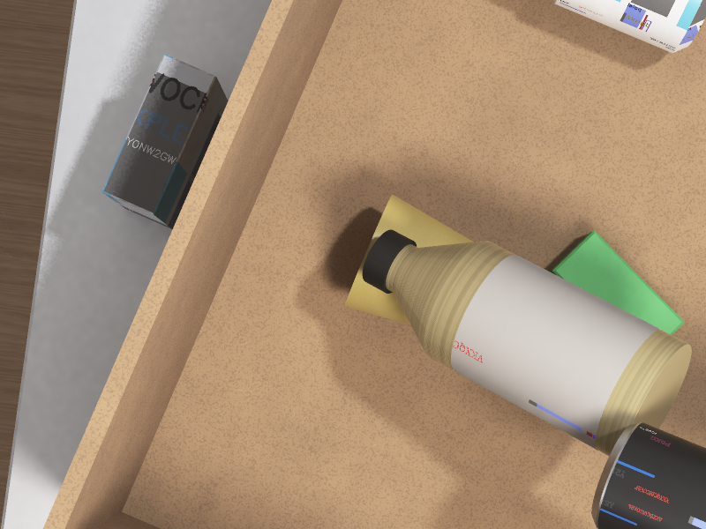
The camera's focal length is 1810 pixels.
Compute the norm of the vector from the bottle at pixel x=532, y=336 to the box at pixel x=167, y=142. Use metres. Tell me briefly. Estimated: 0.210 m.
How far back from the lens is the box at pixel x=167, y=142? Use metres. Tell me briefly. Depth: 0.910 m.
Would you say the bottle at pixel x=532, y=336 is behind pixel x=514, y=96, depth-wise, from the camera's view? Nope
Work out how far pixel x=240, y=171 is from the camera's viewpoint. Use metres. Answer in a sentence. Its depth is about 0.864 m.
